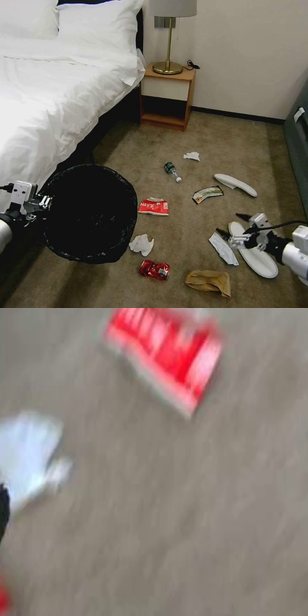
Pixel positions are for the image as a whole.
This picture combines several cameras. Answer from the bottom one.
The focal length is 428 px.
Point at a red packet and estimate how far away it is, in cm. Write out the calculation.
Location: (164, 342)
Opposite edges: (139, 376), (206, 309)
Size in pixels = sqrt((206 - 139)^2 + (376 - 309)^2) = 95 px
Real size ≈ 11.5 cm
Distance from the camera = focal length * real size / size in pixels = 428 * 11.5 / 95 = 51.8 cm
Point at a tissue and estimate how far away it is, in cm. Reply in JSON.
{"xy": [16, 453], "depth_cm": 46.9}
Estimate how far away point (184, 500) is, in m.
0.445
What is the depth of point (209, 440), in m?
0.471
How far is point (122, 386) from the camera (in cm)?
50.8
